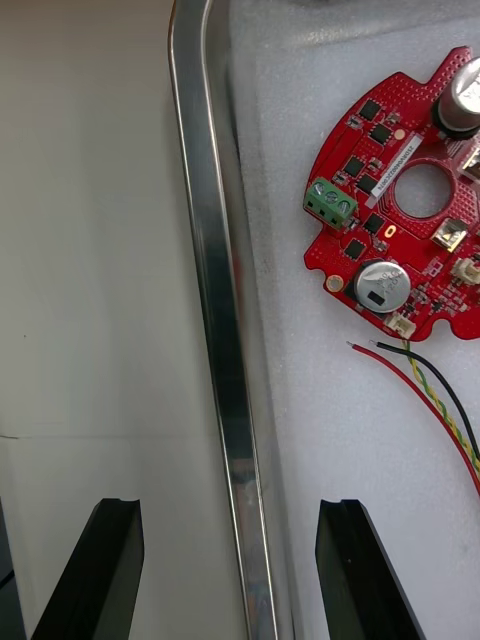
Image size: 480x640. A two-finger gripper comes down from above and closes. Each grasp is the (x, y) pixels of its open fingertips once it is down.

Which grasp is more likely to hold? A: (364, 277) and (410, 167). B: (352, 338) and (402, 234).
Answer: B

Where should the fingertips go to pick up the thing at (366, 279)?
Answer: [[367, 343], [386, 232]]

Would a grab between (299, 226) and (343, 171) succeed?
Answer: Yes

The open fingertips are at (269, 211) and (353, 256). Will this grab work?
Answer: No

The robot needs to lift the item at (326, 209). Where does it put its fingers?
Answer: [[299, 243], [359, 166]]

